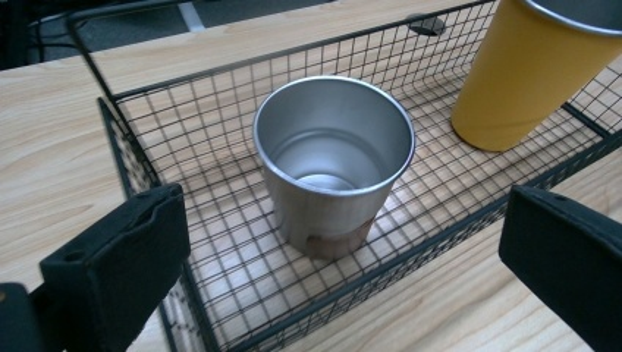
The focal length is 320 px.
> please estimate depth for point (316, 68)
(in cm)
Around 31 cm.
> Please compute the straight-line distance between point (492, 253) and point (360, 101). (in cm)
Around 14 cm.
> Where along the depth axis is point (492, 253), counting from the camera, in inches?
Around 8 in.
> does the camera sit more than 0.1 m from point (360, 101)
Yes.
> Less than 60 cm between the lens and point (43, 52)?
No.
